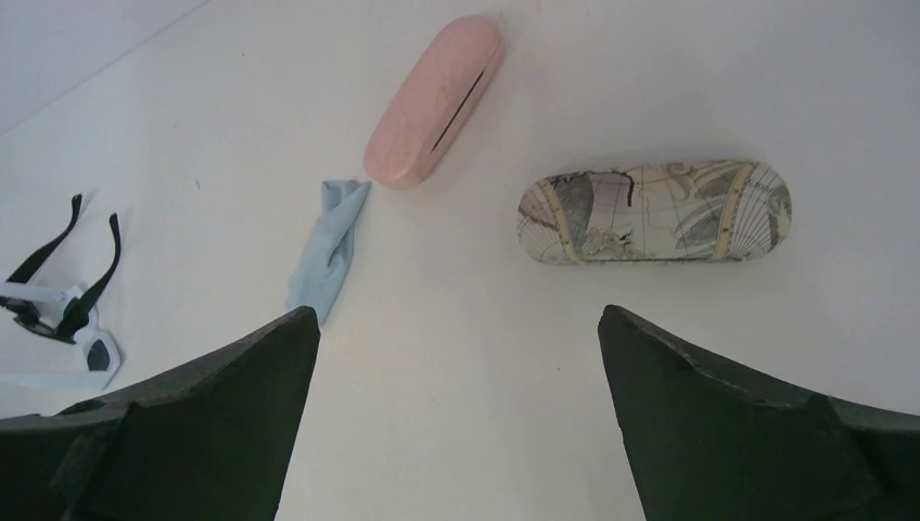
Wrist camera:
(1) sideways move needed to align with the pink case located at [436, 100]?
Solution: 1.8 cm left, more or less.
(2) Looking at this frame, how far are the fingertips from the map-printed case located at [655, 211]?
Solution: approx 17.1 cm
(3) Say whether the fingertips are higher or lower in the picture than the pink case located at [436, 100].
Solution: In the picture, the fingertips appear lower than the pink case located at [436, 100].
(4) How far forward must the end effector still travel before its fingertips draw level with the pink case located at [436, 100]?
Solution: About 24.4 cm.
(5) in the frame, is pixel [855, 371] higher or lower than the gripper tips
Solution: Pixel [855, 371] is lower in the frame.
